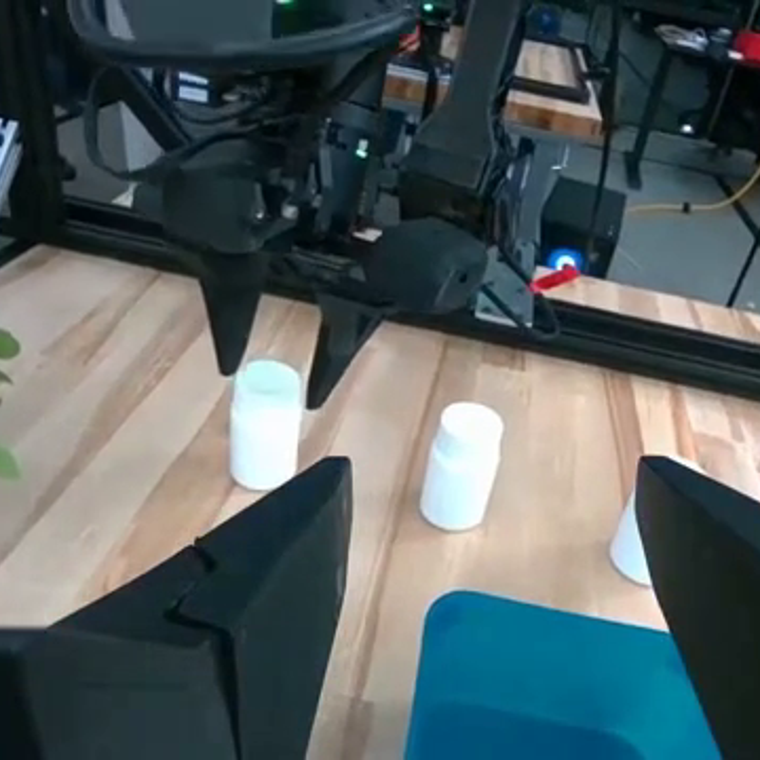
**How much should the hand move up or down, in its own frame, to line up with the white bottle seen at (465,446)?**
11.4 cm down.

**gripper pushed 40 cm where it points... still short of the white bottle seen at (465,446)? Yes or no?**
No.

